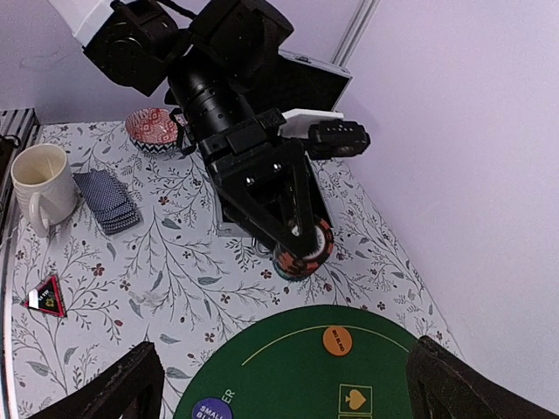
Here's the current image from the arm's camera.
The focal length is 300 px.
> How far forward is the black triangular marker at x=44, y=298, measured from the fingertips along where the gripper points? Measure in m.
0.148 meters.
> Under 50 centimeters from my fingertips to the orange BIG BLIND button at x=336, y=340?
Yes.
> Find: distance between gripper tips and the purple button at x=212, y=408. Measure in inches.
10.9 inches.
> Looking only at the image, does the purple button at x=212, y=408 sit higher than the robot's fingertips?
No.
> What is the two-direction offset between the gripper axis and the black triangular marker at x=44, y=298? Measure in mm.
Left by 305 millimeters, down by 141 millimeters.
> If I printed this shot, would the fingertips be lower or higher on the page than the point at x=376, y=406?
Higher.
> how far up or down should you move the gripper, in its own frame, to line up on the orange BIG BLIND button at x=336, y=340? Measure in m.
Down by 0.261 meters.
